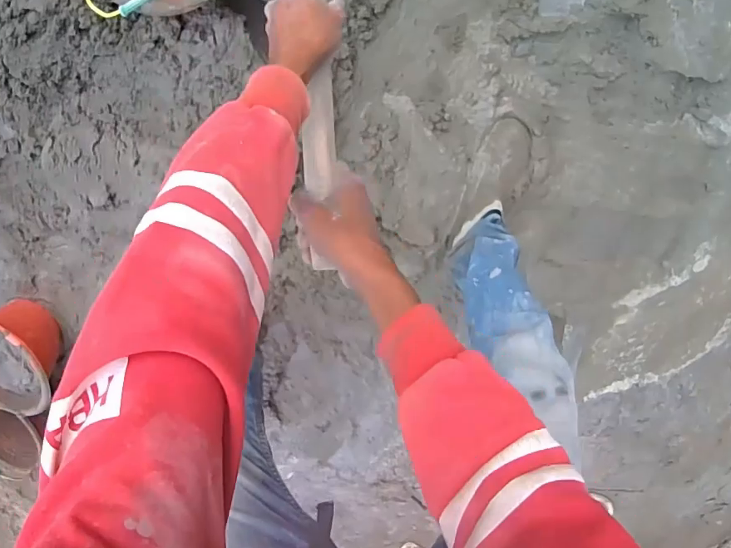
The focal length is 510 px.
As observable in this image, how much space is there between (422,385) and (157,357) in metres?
0.203

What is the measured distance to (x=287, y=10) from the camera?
0.457 metres

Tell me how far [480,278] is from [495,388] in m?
0.418

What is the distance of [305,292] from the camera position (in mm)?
1068

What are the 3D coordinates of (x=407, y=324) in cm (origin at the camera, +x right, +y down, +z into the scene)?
(3.3, 4.0, 40.4)

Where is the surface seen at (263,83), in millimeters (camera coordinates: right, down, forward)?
(-87, -160, 404)

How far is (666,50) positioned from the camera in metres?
0.784

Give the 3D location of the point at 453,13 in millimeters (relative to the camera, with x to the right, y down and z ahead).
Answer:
(150, -455, 802)

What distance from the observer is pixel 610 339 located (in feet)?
3.709

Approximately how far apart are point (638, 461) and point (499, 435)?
130.0cm

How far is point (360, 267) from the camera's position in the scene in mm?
448

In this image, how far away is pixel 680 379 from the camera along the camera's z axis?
119.0 cm

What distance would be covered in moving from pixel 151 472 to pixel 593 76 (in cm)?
94.7

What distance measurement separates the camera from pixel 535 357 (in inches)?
22.31

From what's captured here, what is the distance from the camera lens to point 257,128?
1.157 feet

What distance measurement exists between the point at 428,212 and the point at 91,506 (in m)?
0.827

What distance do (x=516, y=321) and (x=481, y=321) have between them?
0.064 m

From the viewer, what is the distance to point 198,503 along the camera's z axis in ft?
0.714
